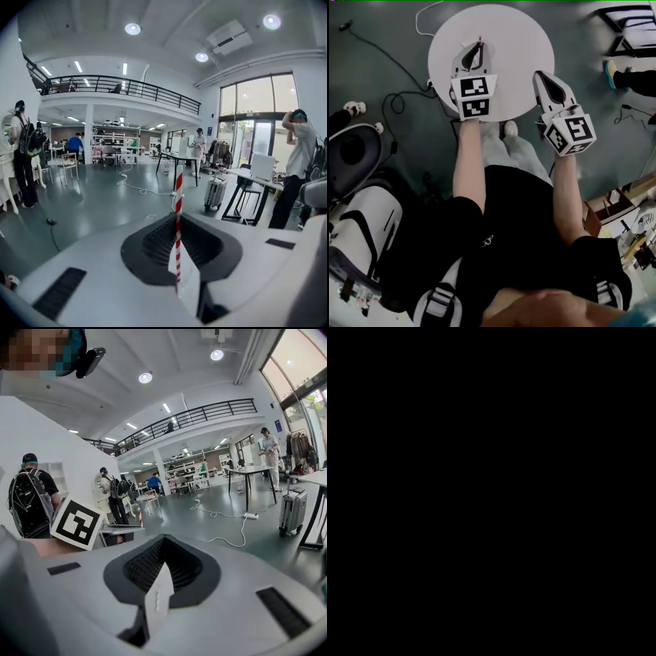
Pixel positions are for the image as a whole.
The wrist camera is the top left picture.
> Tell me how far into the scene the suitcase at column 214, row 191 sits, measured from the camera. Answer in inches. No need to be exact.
I'd say 51 in.
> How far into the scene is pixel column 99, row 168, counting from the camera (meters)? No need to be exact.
Estimated at 3.45 m.
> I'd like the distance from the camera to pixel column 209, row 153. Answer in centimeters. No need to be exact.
Estimated at 443 cm.
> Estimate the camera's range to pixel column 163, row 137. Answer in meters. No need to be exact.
7.89 m from the camera.
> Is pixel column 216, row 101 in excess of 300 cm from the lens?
Yes.
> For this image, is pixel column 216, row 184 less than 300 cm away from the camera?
Yes.
